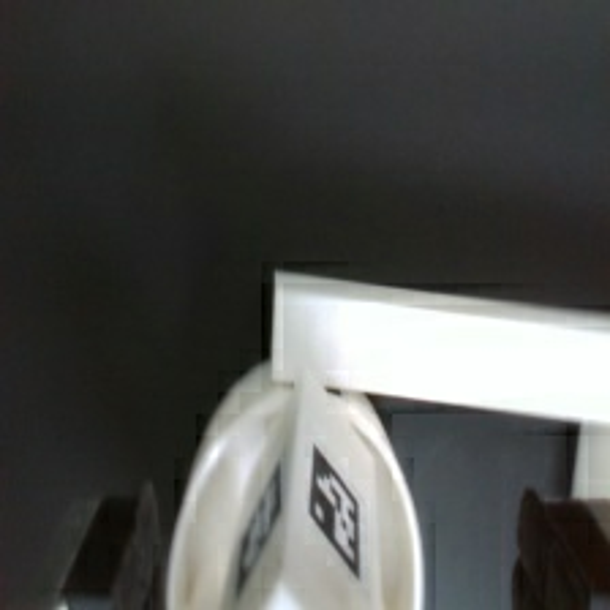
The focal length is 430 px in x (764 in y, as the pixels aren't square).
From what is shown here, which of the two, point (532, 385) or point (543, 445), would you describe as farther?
point (543, 445)

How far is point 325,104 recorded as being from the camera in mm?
184

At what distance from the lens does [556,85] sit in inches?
7.57

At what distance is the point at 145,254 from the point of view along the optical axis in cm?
18.2

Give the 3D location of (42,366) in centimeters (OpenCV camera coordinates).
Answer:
(-11.3, 1.6, 18.2)

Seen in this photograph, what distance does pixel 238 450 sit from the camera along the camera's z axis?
174 mm

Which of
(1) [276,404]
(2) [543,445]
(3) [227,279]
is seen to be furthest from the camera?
(2) [543,445]

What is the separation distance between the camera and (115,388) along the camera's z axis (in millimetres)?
186

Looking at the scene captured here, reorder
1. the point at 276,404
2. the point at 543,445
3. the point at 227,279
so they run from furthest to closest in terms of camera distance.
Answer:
the point at 543,445 > the point at 227,279 > the point at 276,404

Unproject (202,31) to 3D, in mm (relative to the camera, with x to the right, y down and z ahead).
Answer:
(-44, -62, 177)

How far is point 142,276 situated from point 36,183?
0.046 metres

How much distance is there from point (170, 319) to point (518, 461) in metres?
0.166

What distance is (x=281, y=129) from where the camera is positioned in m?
0.183

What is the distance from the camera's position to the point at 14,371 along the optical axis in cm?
18.2

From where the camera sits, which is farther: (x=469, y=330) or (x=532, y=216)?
(x=532, y=216)

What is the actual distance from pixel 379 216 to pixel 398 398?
4.8 centimetres

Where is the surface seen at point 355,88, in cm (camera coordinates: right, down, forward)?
(2.0, -5.1, 18.4)

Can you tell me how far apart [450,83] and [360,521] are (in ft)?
0.379

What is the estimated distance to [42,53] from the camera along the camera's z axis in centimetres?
17.2

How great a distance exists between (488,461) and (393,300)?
8.0 cm

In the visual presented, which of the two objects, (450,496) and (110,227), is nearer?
(110,227)

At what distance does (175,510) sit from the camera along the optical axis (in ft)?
0.635

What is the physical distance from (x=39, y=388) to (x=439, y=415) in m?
0.176
